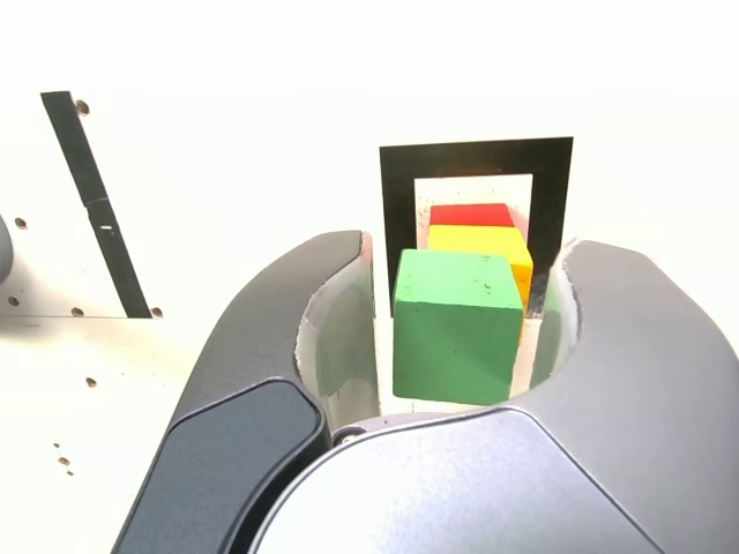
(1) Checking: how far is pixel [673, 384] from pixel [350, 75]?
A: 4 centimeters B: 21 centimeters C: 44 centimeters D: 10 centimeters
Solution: B
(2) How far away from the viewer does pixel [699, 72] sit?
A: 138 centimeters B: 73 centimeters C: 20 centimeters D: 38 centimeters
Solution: C
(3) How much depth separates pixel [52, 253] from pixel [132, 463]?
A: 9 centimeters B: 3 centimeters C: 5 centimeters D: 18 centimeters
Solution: A
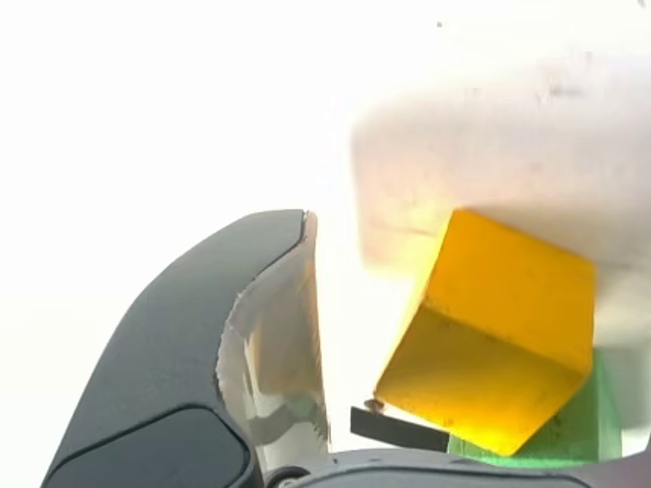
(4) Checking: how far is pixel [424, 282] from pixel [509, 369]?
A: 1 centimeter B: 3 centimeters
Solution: B
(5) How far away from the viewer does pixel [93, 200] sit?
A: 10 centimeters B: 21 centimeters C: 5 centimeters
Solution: B
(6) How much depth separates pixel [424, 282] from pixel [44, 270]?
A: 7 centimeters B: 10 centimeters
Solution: B
